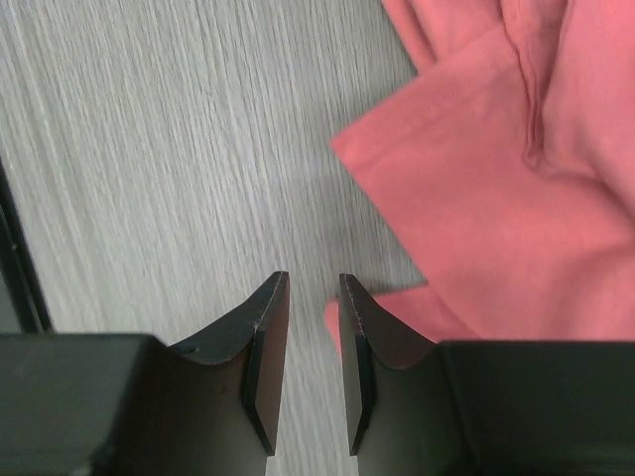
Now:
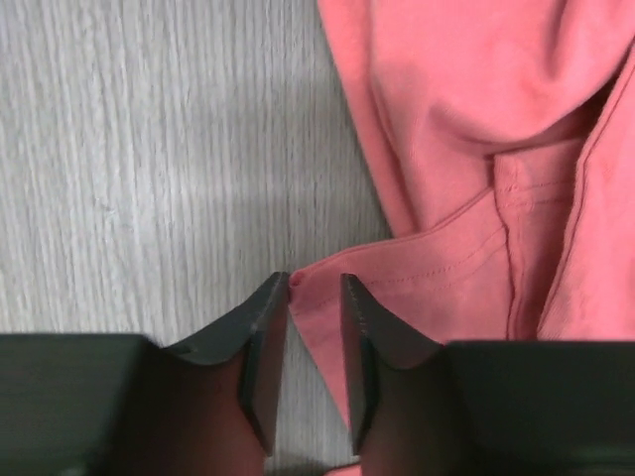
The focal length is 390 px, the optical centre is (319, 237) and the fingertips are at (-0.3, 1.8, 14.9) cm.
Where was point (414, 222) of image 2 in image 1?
[432, 55]
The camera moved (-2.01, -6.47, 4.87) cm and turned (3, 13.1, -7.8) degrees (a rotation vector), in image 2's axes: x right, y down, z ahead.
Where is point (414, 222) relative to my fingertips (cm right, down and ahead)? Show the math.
In image 1: (432, 55)
Lens distortion: small
Without the rotation = (432, 55) rotated by (-3, -13.1, 7.8) degrees = (359, 97)
Parallax in y = 97 − 222 = -125 px
Pixels from centre = 97 − 237 = -140 px
Depth = (focal length × move down − pixels from centre × move ahead) ÷ parallax = (390 × (-6.47) − (-140) × 4.87) ÷ (-125) = (-2523.3 − (-681.8)) ÷ (-125) = -1841.5 ÷ (-125) = 14.7 cm
Right of the camera = (x − centre x) × depth ÷ focal length = (414 − 319) × 14.7 ÷ 390 = 3.6 cm
Down from the camera = (y − centre y) × depth ÷ focal length = (222 − 237) × 14.7 ÷ 390 = -0.6 cm
From the fingertips = (right, down, depth) − fingertips = (3.6, -0.6, 14.7) − (-0.3, 1.8, 14.9) = (3.9, -2.4, -0.2) cm
Is that point where the fingertips would close? no
